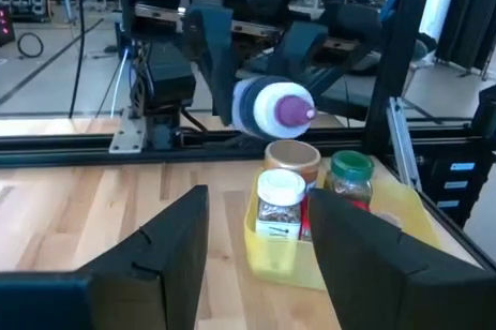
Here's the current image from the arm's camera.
Q: which one closer to gripper, the yellow basket at pixel (x=283, y=264) or the white cap at pixel (x=281, y=183)?
A: The white cap.
